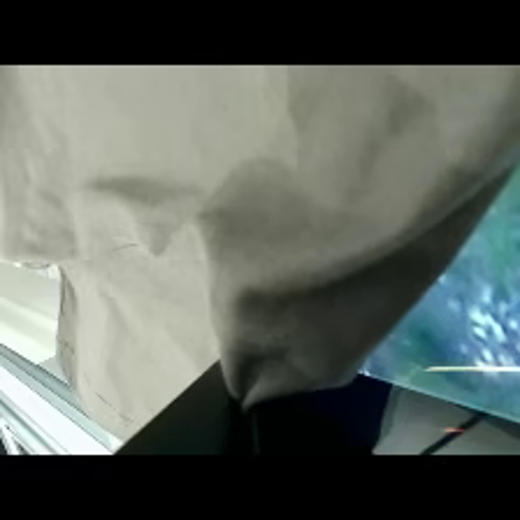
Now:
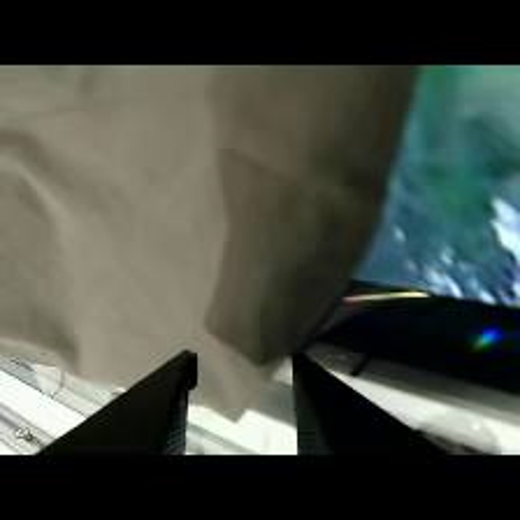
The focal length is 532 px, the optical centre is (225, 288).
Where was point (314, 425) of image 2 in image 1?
on the gripper
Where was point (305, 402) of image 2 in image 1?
on the gripper
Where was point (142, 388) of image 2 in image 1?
on the gripper
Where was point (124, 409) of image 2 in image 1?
on the gripper
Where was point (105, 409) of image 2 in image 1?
on the gripper
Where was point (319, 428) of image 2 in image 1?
on the gripper
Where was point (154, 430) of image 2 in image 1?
on the gripper
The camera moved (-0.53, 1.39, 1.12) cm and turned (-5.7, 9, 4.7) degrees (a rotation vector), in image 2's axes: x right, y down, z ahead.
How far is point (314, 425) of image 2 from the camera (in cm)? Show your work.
In image 1: it moves with the camera, so can't triangulate
Estimated depth: about 13.0 cm
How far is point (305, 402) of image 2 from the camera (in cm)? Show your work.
In image 1: it moves with the camera, so can't triangulate
Estimated depth: about 13.8 cm
